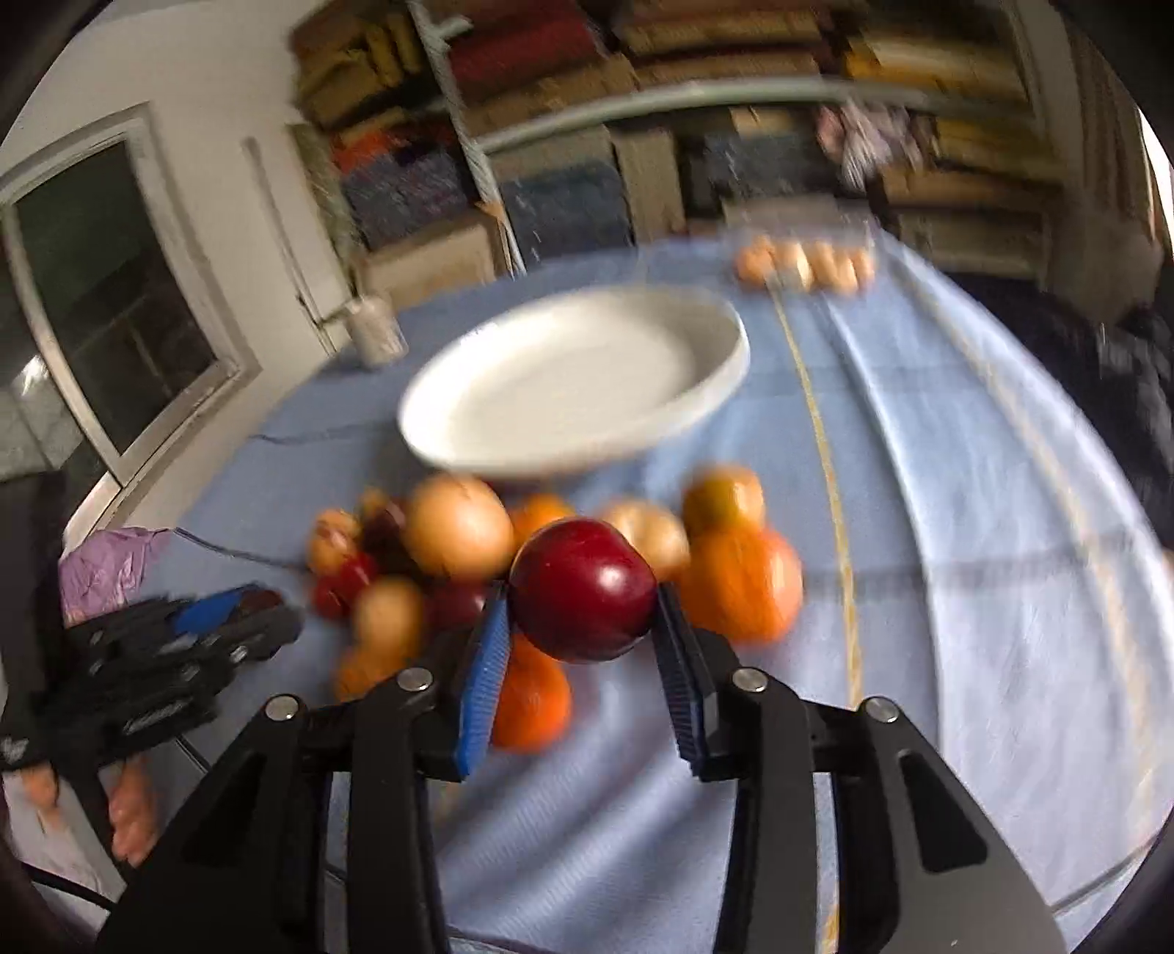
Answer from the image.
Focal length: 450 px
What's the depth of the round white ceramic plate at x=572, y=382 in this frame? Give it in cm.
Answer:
34.6 centimetres.
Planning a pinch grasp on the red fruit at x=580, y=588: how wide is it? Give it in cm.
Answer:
3.9 centimetres.
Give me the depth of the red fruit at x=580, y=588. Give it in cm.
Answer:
10.7 centimetres.
